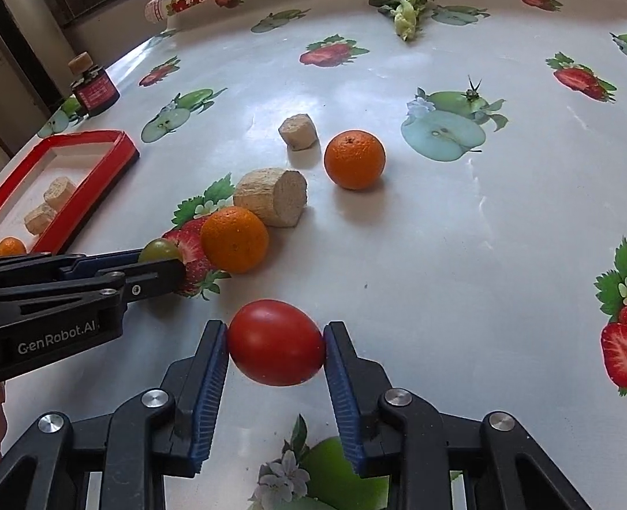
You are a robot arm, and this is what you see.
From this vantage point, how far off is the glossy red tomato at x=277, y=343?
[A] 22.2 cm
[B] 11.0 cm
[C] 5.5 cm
B
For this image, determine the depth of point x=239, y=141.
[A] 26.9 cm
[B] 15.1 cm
A
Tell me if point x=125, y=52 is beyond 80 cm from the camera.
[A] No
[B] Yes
B
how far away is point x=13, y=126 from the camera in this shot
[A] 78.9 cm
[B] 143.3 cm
B
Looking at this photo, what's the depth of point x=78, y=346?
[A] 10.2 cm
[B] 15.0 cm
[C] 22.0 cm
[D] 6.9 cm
A
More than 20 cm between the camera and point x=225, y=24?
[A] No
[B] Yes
B
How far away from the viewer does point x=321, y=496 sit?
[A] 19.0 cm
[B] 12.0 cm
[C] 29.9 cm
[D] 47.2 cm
B
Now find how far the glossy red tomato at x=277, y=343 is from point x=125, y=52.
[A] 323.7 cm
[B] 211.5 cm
B
